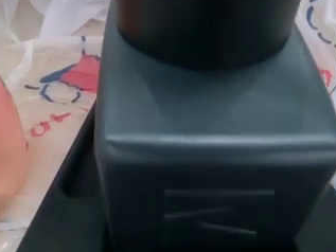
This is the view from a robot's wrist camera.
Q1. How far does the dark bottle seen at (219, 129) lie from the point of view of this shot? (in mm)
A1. That's 54 millimetres.

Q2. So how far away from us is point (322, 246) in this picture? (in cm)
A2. Its depth is about 7.1 centimetres.

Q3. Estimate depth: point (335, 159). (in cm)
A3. Close to 5.4 centimetres.

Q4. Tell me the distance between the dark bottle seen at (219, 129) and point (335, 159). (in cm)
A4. Somewhere around 1.8 centimetres.

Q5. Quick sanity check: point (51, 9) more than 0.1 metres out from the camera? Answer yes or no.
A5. yes

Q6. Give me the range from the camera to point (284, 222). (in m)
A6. The camera is 0.063 metres from point (284, 222).

